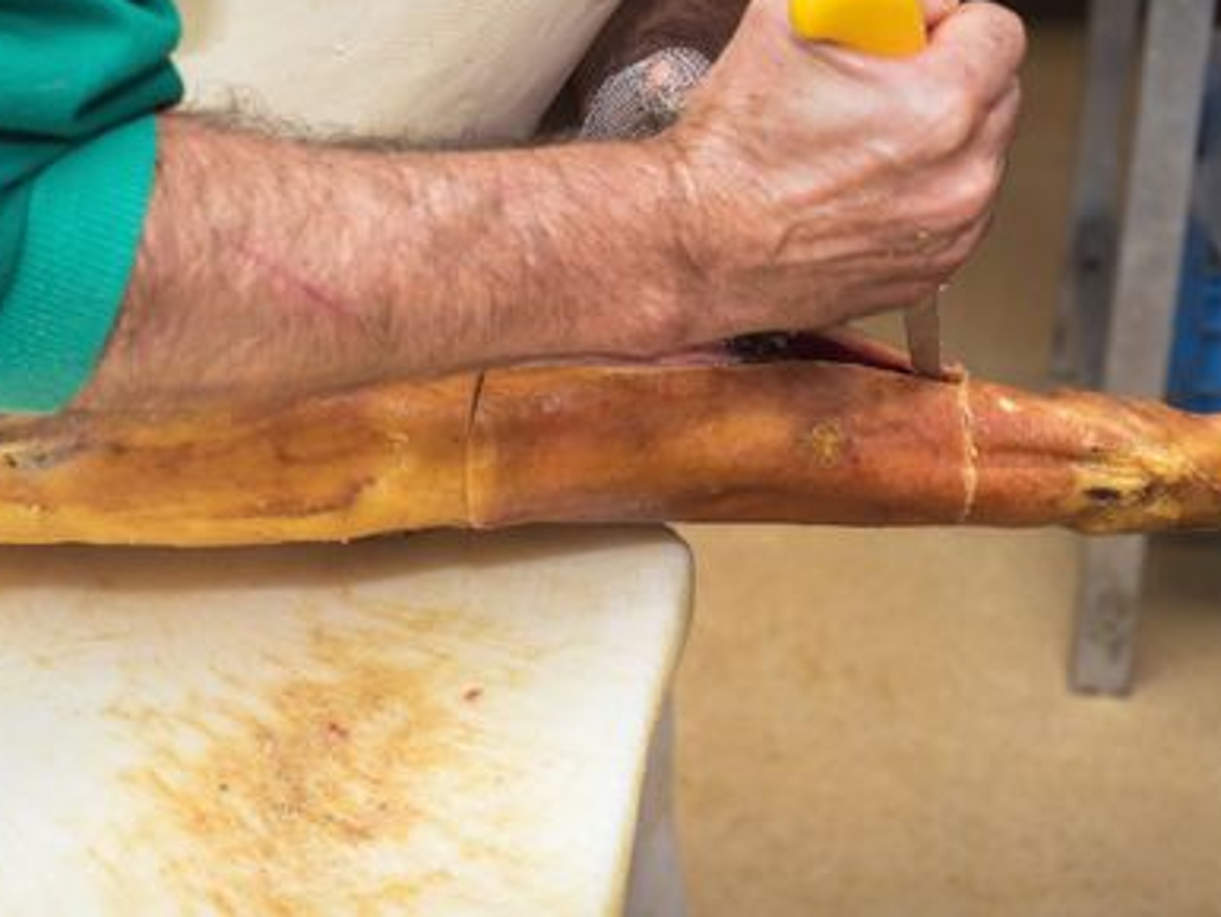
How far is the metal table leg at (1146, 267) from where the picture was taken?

2.03 metres

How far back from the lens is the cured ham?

1.27 metres

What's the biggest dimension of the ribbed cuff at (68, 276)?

0.12 metres

